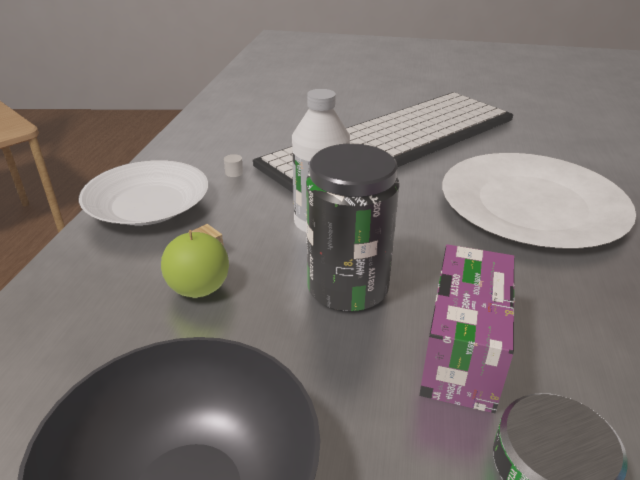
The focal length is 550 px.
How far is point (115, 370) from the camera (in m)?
0.411
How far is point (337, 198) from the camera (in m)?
0.469
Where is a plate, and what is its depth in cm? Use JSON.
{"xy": [539, 200], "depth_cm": 71.0}
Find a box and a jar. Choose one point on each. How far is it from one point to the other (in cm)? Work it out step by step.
Box: pixel (471, 329), depth ~ 42.1 cm
Jar: pixel (350, 225), depth ~ 47.8 cm
Offset across the image ~ 12.1 cm
Depth offset = 47.8 - 42.1 = 5.7 cm
Straight-line distance = sqrt(offset across the image**2 + depth offset**2) = sqrt(12.1**2 + 5.7**2) = 13.4 cm
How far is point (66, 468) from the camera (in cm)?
37.2
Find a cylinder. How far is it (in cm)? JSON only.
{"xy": [233, 165], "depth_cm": 75.5}
